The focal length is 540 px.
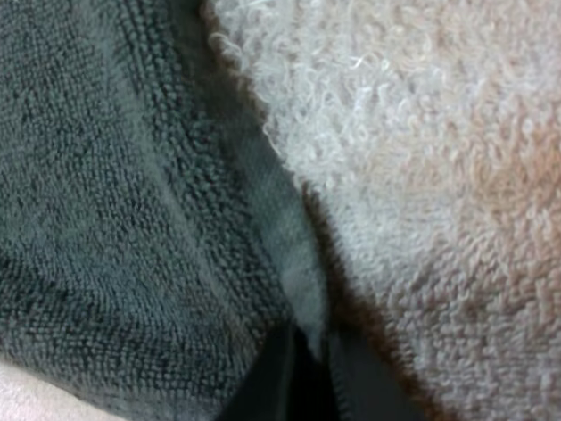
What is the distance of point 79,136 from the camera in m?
0.14

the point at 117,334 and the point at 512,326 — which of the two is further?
the point at 117,334

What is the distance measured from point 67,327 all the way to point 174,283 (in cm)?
4.0

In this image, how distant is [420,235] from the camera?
0.11 m

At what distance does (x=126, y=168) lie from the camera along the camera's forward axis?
137mm

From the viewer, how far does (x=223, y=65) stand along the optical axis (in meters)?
0.12

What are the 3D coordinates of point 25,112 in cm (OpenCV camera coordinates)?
(-6.9, -2.6, 14.9)

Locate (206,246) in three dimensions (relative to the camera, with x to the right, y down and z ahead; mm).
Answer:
(-17, 8, 125)

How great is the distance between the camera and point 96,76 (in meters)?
0.14

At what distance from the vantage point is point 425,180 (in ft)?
0.35

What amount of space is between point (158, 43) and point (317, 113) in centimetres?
3.9

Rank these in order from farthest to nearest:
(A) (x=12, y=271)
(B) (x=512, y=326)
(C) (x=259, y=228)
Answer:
(A) (x=12, y=271) > (C) (x=259, y=228) > (B) (x=512, y=326)

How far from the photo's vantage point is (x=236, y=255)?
12.2cm

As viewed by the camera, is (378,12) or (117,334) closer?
(378,12)

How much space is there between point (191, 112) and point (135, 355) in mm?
68

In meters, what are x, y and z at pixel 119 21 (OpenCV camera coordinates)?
(-0.036, -0.042, 0.123)

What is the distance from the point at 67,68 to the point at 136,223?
43mm

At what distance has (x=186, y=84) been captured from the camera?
0.12m

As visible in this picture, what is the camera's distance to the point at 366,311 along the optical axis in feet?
0.37

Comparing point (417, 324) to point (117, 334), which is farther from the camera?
point (117, 334)

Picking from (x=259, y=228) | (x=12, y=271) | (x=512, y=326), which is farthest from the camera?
(x=12, y=271)

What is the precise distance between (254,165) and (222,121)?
0.01 m

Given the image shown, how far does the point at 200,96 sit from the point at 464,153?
0.06m
